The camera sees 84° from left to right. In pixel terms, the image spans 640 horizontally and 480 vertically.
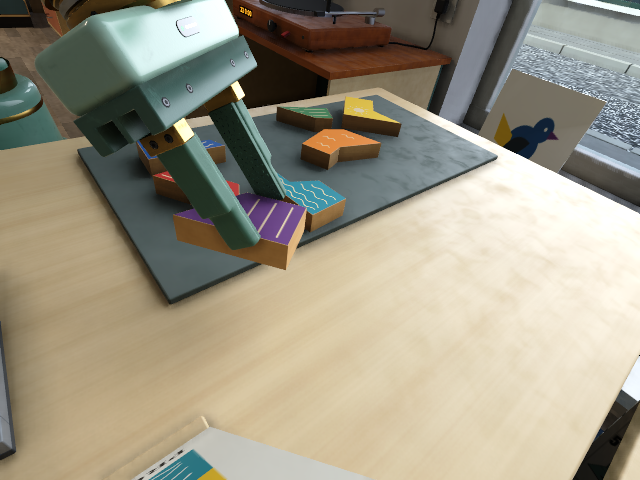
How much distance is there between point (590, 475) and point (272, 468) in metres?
0.627

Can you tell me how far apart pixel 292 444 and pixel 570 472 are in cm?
18.6

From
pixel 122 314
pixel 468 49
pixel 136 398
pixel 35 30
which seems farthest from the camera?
pixel 35 30

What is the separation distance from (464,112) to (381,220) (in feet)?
3.945

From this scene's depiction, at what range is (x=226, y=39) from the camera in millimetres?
212

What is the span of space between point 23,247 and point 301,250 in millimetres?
251

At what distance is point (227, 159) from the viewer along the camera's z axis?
46.1 centimetres

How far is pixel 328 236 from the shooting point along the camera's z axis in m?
0.384

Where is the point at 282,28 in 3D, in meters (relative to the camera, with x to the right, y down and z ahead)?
(-0.109, -0.614, 1.030)

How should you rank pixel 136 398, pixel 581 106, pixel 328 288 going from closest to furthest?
pixel 136 398
pixel 328 288
pixel 581 106

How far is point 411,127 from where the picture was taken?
61.9 cm

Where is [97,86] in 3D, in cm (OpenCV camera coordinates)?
(-9.5, -6.5, 15.1)

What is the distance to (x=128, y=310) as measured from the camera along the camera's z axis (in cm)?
28.4

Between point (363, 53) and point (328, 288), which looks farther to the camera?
point (363, 53)

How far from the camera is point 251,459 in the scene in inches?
4.42

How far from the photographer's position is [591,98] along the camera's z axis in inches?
33.01

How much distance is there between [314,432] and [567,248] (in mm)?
374

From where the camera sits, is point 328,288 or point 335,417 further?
point 328,288

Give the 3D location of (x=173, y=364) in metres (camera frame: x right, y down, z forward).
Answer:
(-0.106, 0.090, 0.256)

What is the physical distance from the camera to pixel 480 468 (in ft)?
0.756

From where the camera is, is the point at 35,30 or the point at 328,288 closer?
the point at 328,288

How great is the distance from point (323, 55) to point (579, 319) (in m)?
0.917

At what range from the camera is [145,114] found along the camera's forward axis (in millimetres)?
155
